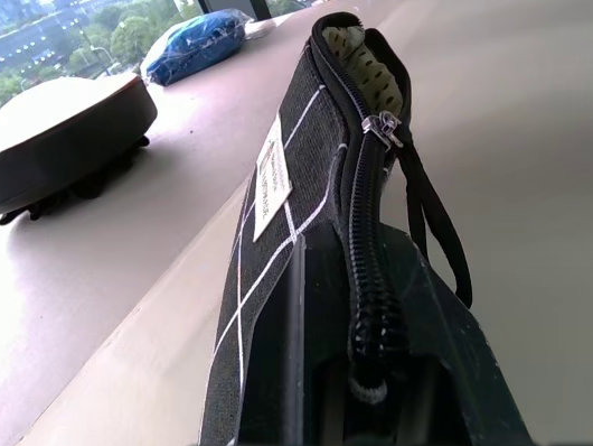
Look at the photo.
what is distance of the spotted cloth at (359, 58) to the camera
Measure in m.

Roughly 0.158 m from the viewpoint.

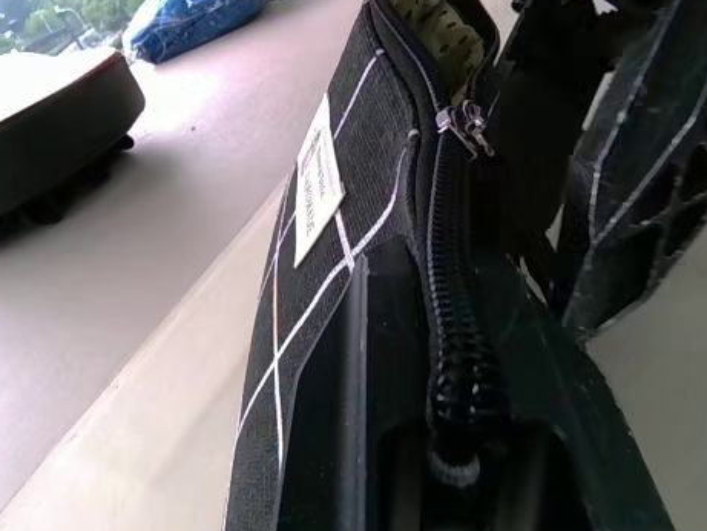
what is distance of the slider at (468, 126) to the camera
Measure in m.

Roughly 0.106 m from the viewpoint.

